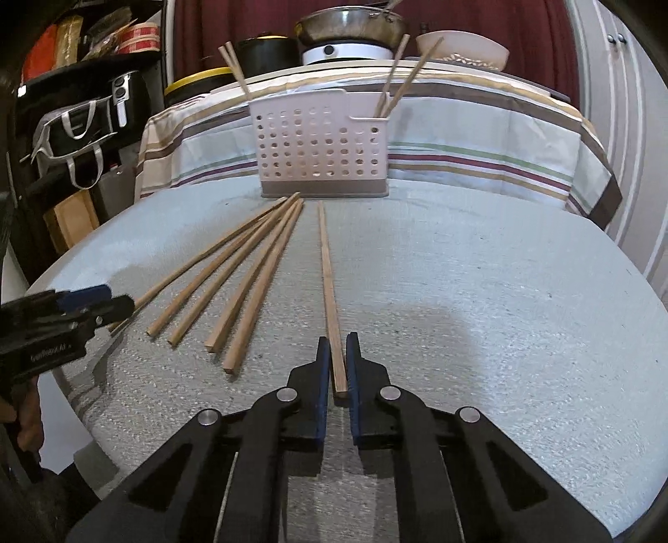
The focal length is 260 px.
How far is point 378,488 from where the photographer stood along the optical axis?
2.98 inches

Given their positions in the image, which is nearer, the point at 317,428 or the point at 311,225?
the point at 317,428

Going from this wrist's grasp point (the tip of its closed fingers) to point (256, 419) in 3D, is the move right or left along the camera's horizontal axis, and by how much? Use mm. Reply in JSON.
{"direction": "left", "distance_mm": 25}

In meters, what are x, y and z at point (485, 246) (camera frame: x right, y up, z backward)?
(0.141, 0.034, -0.213)

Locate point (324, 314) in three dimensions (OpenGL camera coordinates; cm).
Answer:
(-0.8, -2.0, -15.6)

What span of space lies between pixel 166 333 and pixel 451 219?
0.952ft

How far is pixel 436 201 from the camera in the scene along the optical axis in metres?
0.305

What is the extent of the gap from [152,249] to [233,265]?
146mm

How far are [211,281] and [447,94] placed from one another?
0.488 meters

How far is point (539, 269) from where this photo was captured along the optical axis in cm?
18.0

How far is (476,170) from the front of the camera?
16.28 inches

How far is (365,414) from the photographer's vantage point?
0.238 feet

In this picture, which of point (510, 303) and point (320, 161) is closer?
point (510, 303)

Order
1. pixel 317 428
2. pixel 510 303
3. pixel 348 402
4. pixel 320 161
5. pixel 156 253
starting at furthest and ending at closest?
1. pixel 320 161
2. pixel 156 253
3. pixel 510 303
4. pixel 348 402
5. pixel 317 428

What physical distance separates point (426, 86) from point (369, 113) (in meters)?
0.178

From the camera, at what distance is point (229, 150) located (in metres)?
0.544

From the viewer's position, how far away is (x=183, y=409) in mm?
103

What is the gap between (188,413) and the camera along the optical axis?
102mm

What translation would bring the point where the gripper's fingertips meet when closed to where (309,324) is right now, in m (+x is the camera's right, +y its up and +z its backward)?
(-0.017, 0.011, -0.021)

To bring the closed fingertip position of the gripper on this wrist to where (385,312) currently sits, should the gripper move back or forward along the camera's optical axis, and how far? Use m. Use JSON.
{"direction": "forward", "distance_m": 0.025}

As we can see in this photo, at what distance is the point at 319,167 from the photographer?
1.026 ft

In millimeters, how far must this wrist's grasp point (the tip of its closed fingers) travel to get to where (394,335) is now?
34

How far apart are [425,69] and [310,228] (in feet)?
1.390

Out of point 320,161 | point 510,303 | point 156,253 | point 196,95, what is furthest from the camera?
point 196,95

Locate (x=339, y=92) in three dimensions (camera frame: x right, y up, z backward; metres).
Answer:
(0.003, 0.226, -0.245)

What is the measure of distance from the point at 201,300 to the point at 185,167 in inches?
25.03
